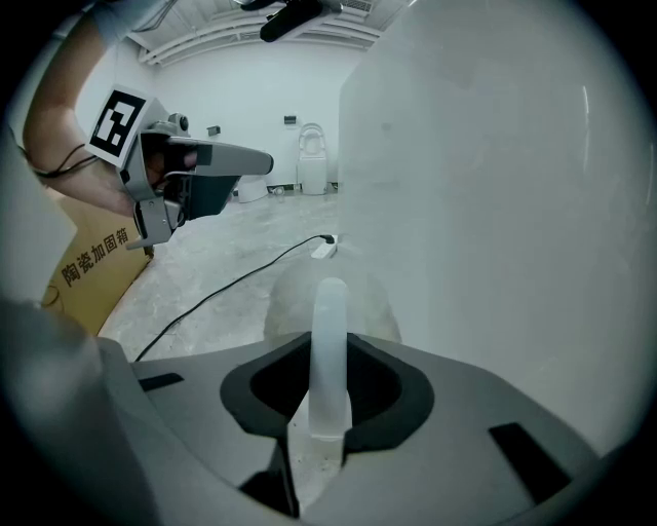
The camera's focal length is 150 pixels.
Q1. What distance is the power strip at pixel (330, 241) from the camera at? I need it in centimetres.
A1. In this image, the depth of the power strip at pixel (330, 241) is roughly 60.8 cm.

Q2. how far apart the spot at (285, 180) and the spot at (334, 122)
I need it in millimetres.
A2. Taking depth into account, the spot at (285, 180) and the spot at (334, 122) are 1200 mm apart.

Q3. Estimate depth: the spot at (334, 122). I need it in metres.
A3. Looking through the camera, the spot at (334, 122) is about 1.973 m away.

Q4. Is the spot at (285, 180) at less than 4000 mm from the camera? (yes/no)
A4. yes

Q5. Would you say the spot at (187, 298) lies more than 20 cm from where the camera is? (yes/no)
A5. yes

